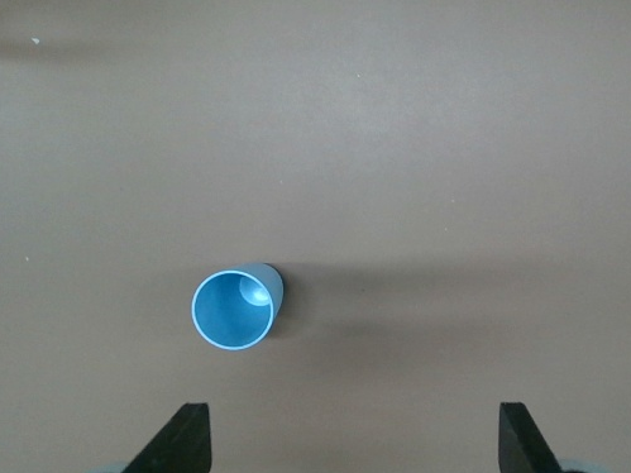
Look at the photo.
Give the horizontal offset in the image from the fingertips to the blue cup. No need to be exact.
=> 6 inches to the left
